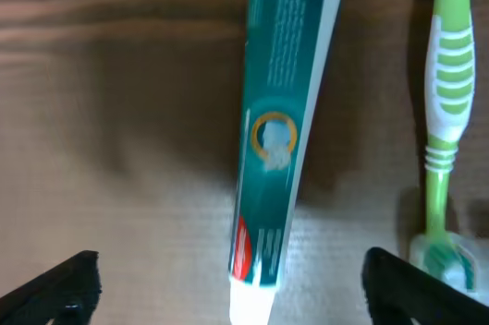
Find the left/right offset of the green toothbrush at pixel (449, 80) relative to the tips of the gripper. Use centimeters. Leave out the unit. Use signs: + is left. -7.2
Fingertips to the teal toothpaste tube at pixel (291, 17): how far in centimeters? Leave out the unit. 7.7
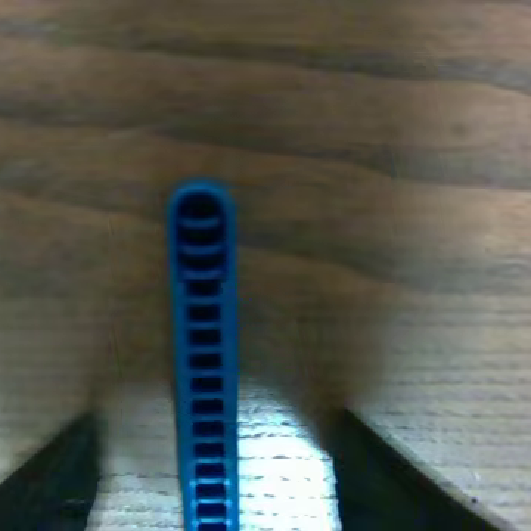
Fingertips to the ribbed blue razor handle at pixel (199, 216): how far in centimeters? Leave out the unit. 4.4
